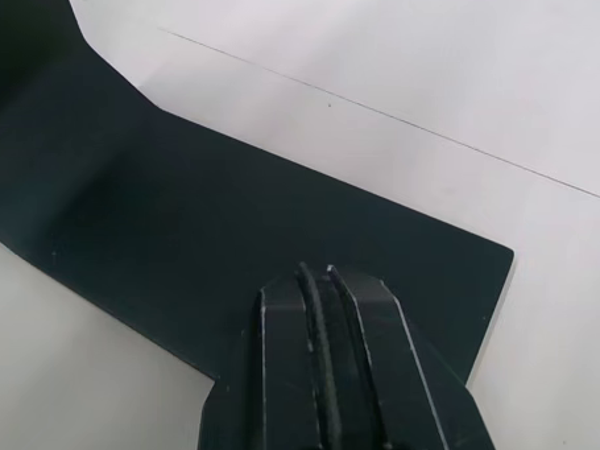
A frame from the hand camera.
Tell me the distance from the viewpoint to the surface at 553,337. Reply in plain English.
The distance between the lens and the surface at 553,337 is 10.5 centimeters.
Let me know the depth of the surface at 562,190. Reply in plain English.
From the viewpoint of this photo, the surface at 562,190 is 12.6 centimeters away.
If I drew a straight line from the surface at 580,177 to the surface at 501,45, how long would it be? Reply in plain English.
The estimated distance from the surface at 501,45 to the surface at 580,177 is 5.0 centimeters.
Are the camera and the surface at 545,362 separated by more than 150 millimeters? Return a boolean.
false
